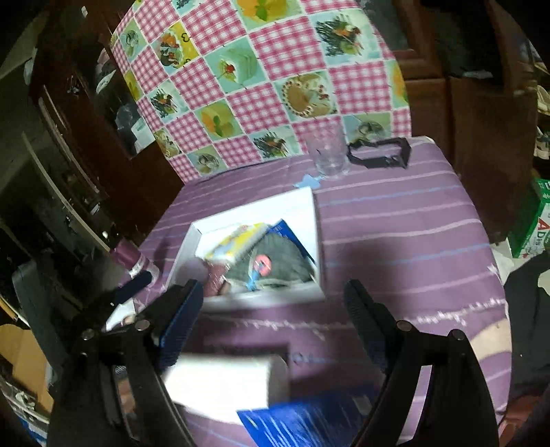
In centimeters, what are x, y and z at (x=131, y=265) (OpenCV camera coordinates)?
(-29.7, 8.2, 37.0)

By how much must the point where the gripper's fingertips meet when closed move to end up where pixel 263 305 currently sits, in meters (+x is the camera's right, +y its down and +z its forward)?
(-0.013, 0.069, 0.141)

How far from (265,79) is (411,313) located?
1.598ft

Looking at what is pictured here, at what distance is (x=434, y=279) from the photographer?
0.193m

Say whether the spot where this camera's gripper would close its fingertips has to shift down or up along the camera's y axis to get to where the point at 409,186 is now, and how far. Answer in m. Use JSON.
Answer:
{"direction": "up", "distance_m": 0.105}

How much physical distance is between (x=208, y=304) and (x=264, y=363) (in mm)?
144

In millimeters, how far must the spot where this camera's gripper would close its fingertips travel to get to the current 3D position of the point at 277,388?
125

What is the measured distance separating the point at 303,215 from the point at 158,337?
1.081 ft

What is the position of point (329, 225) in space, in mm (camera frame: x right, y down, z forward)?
(92, -3, 332)

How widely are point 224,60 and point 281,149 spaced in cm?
28.8

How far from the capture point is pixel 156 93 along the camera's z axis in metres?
0.449

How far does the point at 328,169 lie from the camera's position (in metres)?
0.409

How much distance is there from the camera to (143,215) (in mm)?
1084

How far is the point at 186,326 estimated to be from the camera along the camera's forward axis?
8.2 centimetres

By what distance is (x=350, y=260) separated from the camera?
270 millimetres

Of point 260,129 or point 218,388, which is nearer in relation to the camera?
point 218,388

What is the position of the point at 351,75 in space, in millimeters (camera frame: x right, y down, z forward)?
(162, -307, 327)

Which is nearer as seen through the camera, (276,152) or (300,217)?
(300,217)

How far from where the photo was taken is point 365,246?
0.901ft

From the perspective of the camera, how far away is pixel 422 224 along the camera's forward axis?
25.1cm

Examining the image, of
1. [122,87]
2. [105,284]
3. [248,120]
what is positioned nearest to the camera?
[248,120]

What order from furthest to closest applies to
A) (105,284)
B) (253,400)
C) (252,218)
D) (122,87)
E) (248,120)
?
(105,284), (122,87), (248,120), (252,218), (253,400)

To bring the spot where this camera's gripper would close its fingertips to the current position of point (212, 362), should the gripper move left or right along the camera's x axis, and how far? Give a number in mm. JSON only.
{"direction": "left", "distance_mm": 65}

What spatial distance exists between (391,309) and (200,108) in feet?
1.951

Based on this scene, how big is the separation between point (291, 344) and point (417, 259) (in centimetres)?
19.1

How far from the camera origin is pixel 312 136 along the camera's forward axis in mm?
380
